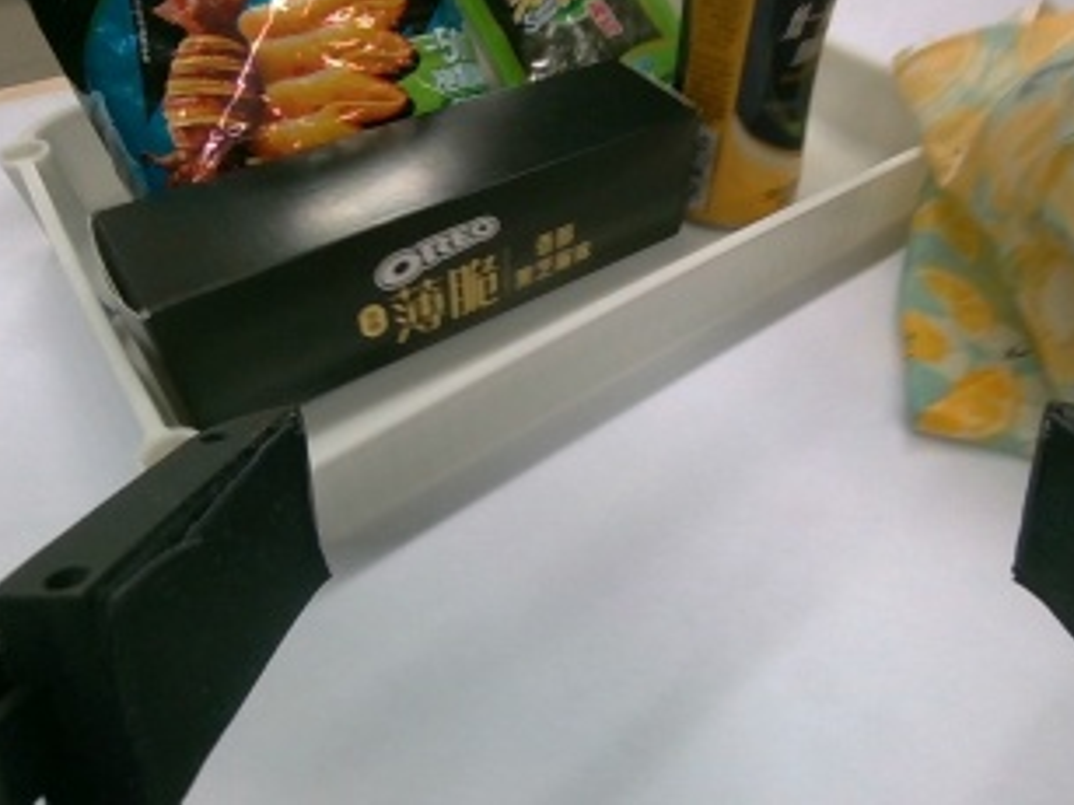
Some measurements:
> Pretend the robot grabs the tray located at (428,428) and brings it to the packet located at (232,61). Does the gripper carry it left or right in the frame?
Left
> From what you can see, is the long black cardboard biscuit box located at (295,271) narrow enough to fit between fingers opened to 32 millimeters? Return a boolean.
False
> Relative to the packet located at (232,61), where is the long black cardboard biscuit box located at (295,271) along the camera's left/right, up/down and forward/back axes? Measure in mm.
Right 34 millimeters, down 71 millimeters, back 35 millimeters
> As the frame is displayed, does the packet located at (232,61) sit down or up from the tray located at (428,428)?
Up
